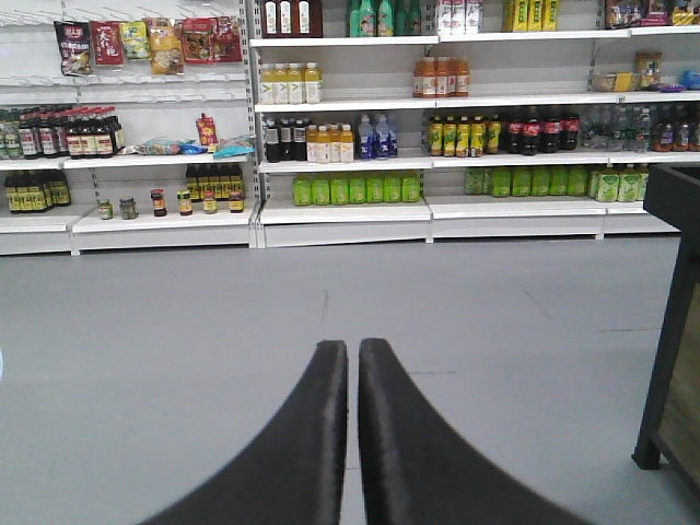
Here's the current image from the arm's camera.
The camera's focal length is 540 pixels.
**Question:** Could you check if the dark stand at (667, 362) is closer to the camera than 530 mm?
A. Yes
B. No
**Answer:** B.

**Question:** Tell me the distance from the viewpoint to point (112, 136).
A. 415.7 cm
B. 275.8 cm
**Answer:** B.

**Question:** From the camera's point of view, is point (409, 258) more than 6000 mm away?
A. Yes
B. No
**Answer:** B.

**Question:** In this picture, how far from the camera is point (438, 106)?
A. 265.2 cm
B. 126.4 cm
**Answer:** A.

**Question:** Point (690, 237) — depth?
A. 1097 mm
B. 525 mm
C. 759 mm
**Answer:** A.

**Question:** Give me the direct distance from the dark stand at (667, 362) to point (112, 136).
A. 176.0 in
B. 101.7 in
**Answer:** B.

